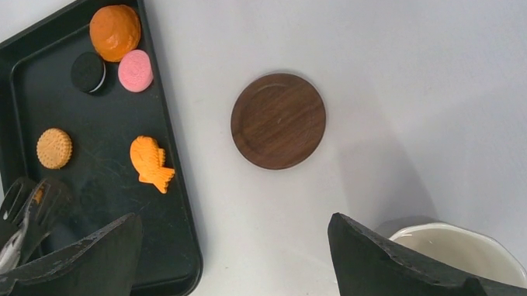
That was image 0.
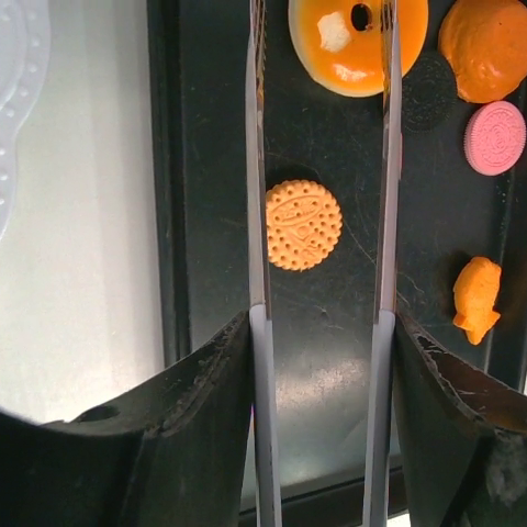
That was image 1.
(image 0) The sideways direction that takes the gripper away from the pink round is right.
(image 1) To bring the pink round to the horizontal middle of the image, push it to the left.
